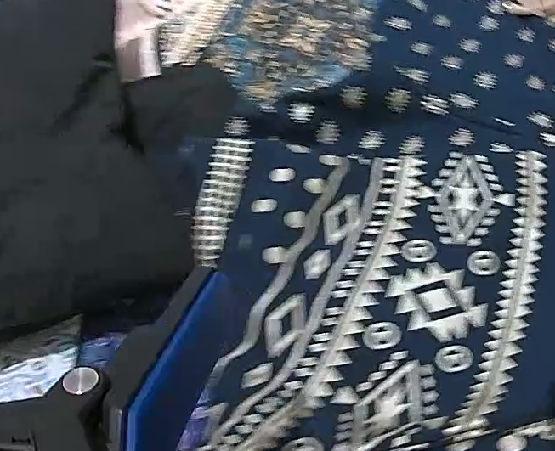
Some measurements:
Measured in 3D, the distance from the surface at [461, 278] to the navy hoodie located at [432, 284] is 13 millimeters.
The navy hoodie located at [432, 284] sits 211 millimeters from the camera.
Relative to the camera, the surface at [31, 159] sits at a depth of 250 millimeters.
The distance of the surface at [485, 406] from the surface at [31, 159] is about 236 millimeters.
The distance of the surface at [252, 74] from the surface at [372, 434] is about 255 millimeters.
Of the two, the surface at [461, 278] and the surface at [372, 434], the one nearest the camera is the surface at [372, 434].
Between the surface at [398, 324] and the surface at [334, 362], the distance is 30 millimeters.
